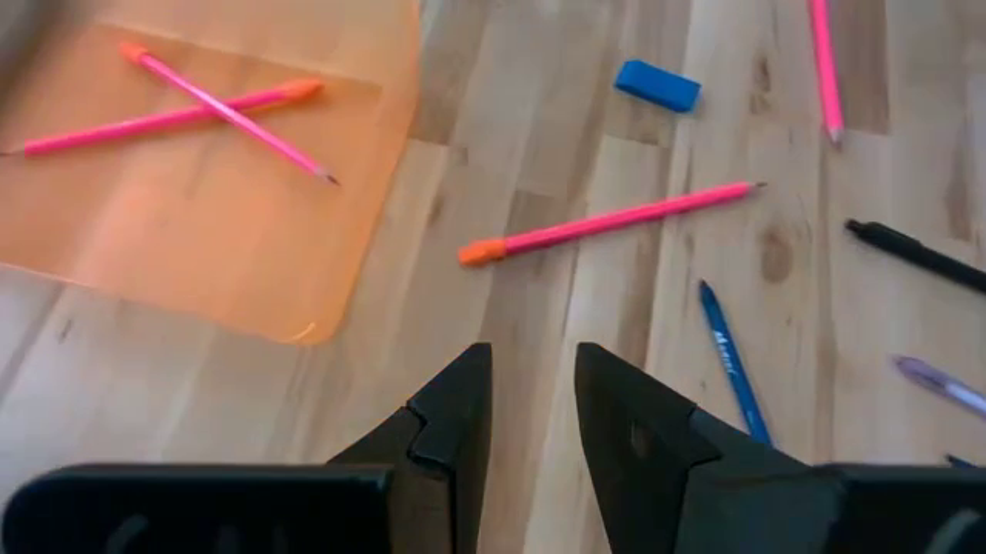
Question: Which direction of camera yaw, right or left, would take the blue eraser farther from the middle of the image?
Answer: left

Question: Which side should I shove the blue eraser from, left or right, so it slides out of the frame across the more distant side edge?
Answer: right

